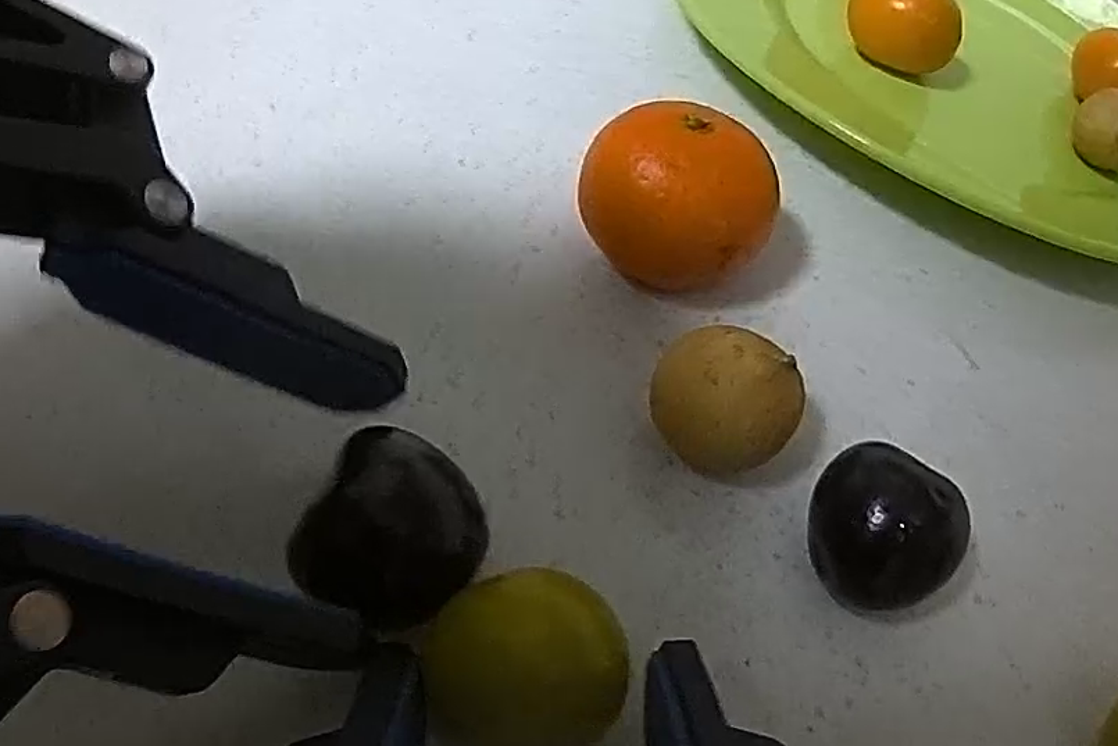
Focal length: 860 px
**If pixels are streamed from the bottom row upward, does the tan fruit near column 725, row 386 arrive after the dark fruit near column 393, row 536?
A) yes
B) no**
A

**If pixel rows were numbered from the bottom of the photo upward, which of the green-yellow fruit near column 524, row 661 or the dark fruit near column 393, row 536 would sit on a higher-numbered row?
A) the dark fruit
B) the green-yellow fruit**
A

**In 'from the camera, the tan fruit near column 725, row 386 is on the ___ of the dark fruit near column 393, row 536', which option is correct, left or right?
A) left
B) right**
B

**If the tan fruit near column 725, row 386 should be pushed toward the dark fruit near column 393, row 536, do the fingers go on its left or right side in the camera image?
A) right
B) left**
A

